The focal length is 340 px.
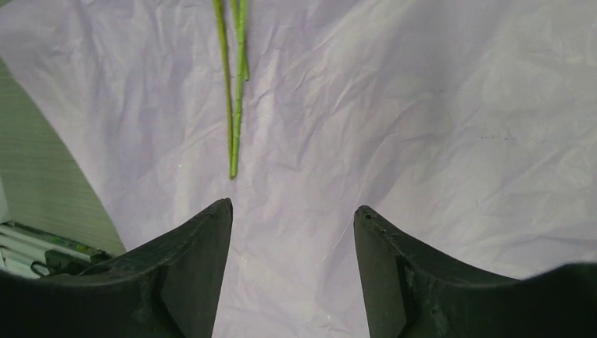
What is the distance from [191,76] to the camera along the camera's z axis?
33.5 centimetres

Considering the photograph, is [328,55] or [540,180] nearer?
[540,180]

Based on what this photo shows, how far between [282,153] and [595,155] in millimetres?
213

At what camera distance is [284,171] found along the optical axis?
1.001ft

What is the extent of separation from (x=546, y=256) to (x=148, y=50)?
392 millimetres

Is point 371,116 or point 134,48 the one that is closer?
point 371,116

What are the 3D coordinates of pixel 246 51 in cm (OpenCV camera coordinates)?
(-4.6, -10.3, 29.8)

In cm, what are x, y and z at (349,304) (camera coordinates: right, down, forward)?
(4.6, 12.1, 30.0)

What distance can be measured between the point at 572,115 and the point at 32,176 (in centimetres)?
70.9

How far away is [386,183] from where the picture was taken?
0.252m

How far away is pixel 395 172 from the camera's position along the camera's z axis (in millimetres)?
246

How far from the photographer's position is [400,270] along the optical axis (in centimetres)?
7.9

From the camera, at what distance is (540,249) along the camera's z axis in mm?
211

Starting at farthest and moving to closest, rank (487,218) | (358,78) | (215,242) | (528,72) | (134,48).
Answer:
(134,48)
(358,78)
(487,218)
(528,72)
(215,242)

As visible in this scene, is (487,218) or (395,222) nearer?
(487,218)

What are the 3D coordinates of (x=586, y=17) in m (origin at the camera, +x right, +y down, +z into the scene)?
(0.142, -0.075, 0.166)

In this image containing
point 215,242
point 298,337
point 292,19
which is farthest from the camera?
point 298,337

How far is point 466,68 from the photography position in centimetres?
20.4

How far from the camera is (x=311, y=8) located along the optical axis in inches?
10.11

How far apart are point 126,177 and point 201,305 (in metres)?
0.379

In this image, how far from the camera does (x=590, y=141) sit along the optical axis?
181 millimetres

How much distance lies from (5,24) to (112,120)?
17.5 cm

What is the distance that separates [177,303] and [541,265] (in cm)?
22.9
